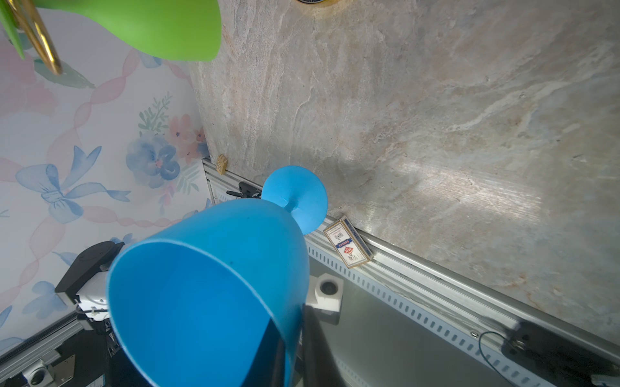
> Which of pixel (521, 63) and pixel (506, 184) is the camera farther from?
pixel (506, 184)
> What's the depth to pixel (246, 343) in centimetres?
11.9 cm
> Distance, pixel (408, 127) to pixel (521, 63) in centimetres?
11.0 cm
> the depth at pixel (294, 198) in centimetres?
23.1 cm
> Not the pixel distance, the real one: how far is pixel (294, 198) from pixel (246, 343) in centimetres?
13.6 cm
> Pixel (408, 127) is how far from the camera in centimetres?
29.0 cm
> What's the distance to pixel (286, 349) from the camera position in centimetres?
6.9 cm
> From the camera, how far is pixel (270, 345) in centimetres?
7.0 cm
